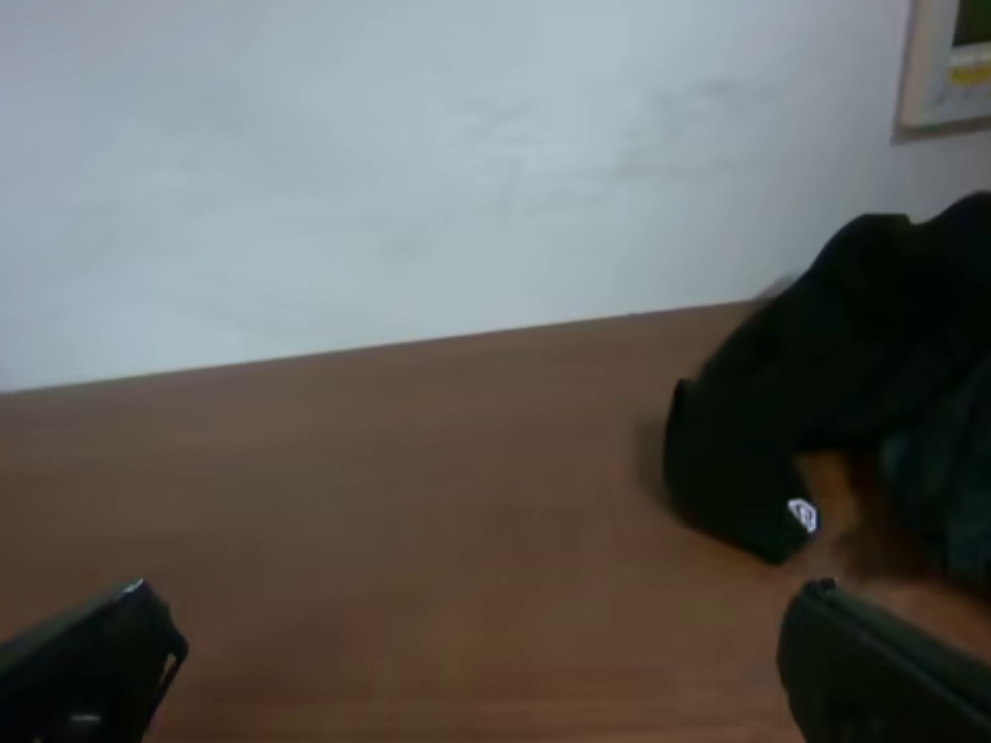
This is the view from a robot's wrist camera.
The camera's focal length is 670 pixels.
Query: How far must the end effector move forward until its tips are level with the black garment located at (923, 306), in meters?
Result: 0.305 meters.
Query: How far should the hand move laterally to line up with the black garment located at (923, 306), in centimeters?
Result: Right by 26.7 centimeters.
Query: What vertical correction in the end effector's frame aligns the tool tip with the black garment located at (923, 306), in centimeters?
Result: Down by 5.8 centimeters.
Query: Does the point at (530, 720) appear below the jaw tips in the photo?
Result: Yes.
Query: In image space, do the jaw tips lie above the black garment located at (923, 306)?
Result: No.
